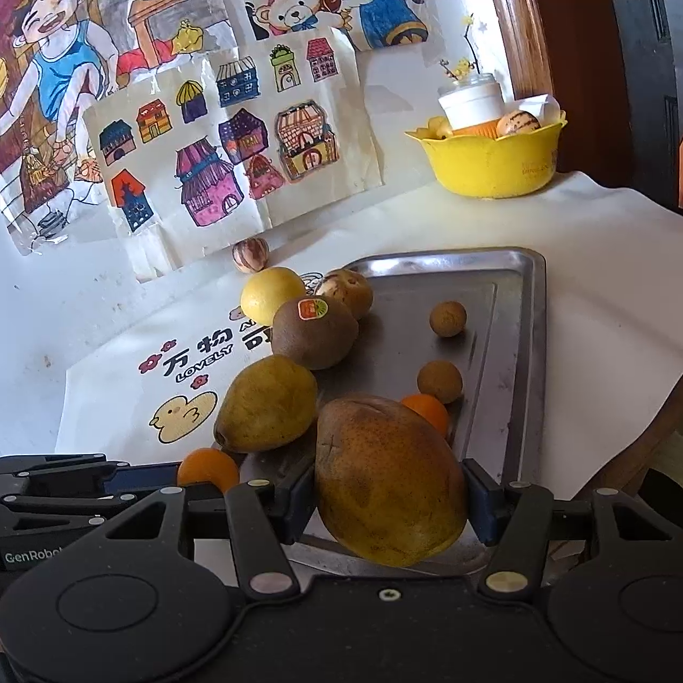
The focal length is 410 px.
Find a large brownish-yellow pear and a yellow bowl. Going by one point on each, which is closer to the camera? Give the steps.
Large brownish-yellow pear: pixel (389, 479), depth: about 10.9 cm
Yellow bowl: pixel (473, 166), depth: about 43.3 cm
Depths: 10.9 < 43.3
Closer: large brownish-yellow pear
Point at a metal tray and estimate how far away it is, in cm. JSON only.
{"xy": [500, 355], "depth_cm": 27.3}
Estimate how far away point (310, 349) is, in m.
0.28
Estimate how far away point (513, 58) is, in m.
0.44
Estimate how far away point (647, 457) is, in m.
0.19
